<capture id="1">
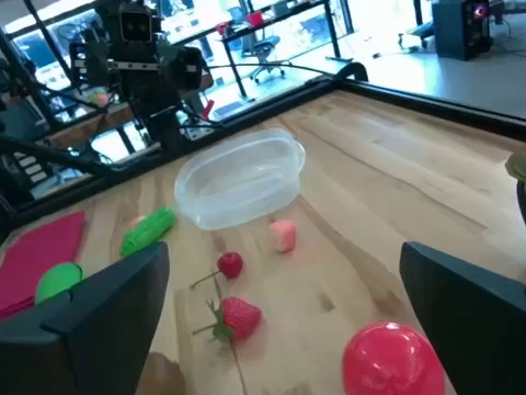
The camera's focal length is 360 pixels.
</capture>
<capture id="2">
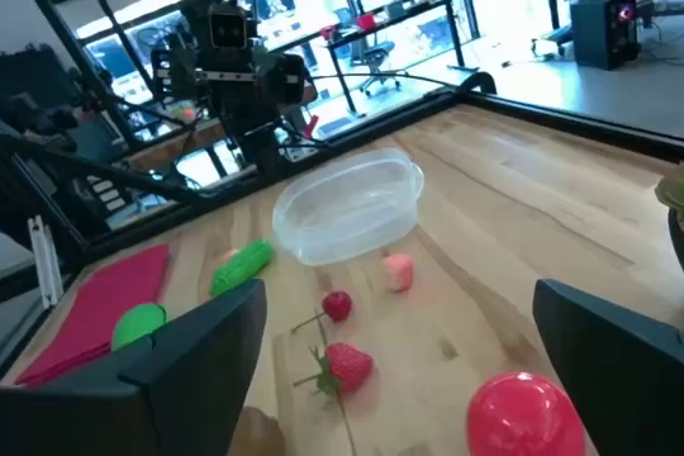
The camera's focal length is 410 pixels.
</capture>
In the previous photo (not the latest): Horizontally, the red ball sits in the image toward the right.
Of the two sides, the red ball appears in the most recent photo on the right.
